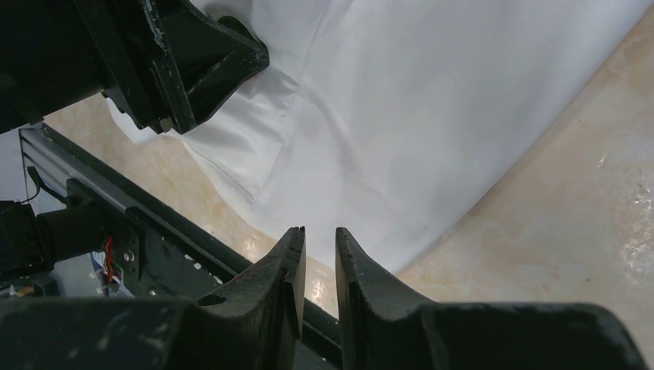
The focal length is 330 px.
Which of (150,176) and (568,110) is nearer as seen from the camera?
(568,110)

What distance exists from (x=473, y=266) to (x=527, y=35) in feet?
0.39

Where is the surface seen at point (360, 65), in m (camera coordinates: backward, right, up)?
(-0.201, 0.020, 0.073)

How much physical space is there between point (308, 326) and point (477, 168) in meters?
0.19

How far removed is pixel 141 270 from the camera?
0.41 meters

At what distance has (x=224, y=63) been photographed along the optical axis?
0.20 m

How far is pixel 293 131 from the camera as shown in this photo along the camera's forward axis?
239 millimetres

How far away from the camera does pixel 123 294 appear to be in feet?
1.49

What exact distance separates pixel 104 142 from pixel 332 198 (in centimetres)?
34.1

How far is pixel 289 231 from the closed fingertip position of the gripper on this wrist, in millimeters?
18

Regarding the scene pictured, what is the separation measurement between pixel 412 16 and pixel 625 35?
0.304ft

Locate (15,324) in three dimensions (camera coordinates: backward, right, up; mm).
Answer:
(-32, -30, -13)

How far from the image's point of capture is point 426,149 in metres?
0.19

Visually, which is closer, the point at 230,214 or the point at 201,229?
the point at 230,214

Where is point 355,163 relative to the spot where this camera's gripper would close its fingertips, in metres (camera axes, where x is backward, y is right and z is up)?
(-0.066, 0.022, 0.036)

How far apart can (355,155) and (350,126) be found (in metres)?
0.02

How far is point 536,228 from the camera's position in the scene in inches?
6.48

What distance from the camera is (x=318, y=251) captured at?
9.72 inches

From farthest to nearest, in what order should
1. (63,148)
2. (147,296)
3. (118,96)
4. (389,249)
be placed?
(63,148)
(147,296)
(389,249)
(118,96)

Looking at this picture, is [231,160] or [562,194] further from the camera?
[231,160]

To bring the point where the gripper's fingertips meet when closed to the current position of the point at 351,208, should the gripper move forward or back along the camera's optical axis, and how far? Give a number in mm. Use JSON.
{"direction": "forward", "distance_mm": 75}

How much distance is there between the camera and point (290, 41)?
0.23 metres

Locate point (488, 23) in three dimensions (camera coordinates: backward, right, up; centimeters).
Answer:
(-15.9, 7.8, 7.9)

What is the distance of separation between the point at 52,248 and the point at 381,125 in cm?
40.7

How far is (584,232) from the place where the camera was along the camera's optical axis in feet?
0.50

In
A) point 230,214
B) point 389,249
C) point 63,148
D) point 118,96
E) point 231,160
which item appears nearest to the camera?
point 118,96

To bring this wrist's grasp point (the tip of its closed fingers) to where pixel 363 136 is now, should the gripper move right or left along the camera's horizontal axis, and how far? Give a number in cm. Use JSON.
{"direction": "right", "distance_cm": 2.7}
